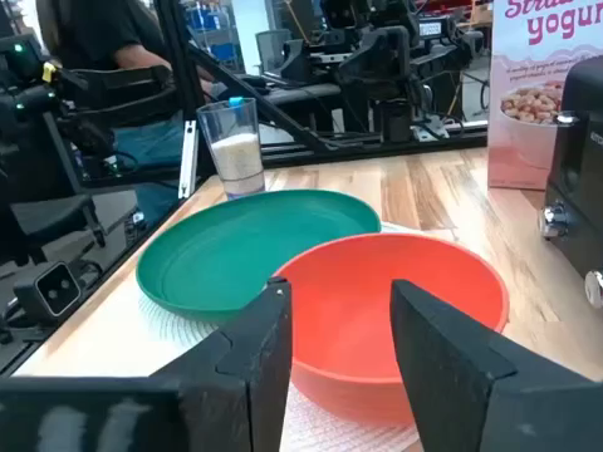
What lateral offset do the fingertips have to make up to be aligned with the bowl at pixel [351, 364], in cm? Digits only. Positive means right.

2.5

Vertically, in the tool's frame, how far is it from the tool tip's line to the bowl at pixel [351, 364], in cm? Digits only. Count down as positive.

13.6

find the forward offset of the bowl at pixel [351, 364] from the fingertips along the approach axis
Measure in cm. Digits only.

14.0

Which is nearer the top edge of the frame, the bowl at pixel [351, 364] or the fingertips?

the fingertips

